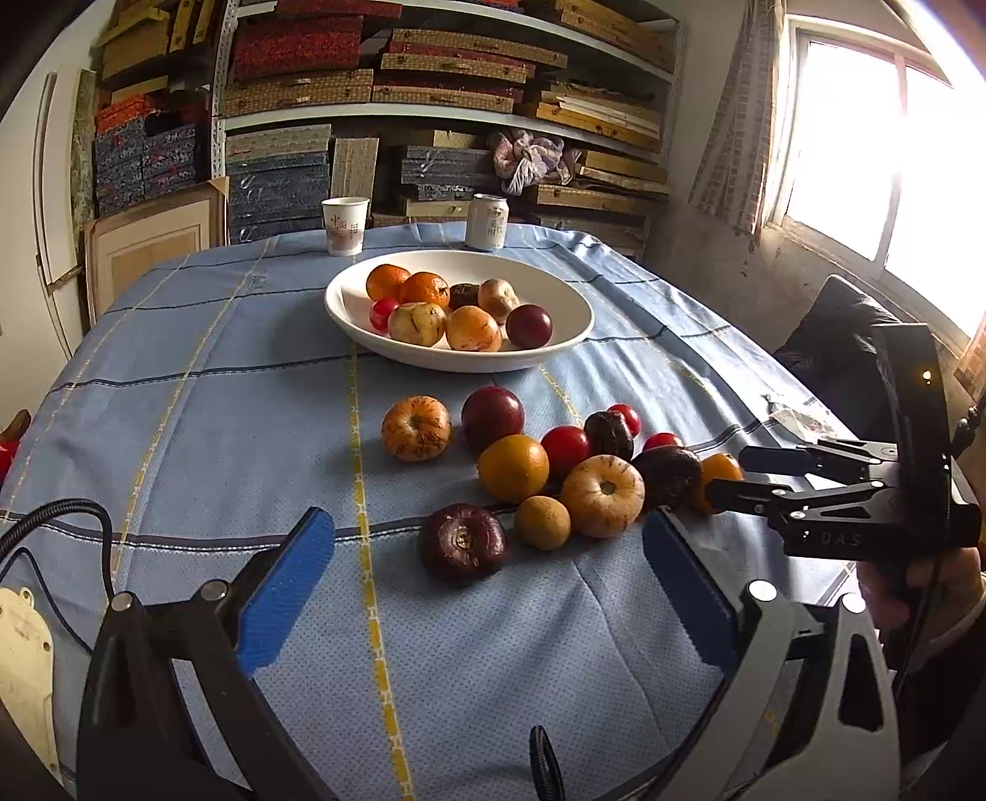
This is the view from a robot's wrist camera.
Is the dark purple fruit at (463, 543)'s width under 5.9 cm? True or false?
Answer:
True.
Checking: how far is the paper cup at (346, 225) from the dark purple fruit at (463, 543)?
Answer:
Looks like 48.6 cm.
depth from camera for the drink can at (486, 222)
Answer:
It's 54.8 cm away.
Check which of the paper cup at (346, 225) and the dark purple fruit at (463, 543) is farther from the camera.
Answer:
Looks like the paper cup.
